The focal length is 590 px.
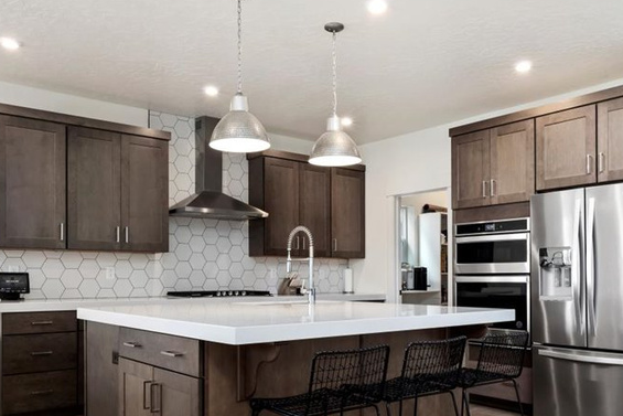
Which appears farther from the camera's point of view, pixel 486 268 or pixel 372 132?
pixel 372 132

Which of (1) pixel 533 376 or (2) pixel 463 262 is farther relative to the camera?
(2) pixel 463 262

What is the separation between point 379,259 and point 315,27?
3514 millimetres

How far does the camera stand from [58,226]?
4.87 metres

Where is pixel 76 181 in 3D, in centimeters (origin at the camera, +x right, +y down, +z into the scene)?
(-193, -20, 498)

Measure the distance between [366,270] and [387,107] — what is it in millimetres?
2129

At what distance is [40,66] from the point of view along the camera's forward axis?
4650mm

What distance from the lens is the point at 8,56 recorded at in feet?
14.6

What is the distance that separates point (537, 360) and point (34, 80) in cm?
453

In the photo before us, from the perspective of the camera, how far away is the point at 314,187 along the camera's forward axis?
21.6ft

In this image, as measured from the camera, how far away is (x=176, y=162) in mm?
5930

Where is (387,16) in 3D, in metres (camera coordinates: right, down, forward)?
(0.46, -1.15, 3.71)

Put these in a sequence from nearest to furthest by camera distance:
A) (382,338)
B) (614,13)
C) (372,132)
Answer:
(382,338) < (614,13) < (372,132)

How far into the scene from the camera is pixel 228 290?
610cm

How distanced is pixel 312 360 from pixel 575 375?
244cm

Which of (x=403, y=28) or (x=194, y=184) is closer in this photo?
(x=403, y=28)

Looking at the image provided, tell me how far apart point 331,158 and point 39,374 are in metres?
2.80

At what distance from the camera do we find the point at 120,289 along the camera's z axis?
5453 mm

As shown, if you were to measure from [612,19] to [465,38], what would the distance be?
0.88m

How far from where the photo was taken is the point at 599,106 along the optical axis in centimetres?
435

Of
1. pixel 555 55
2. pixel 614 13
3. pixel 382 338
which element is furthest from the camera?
pixel 555 55

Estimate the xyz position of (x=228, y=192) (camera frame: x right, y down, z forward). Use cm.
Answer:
(-85, -14, 621)

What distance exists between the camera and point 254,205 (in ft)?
20.4
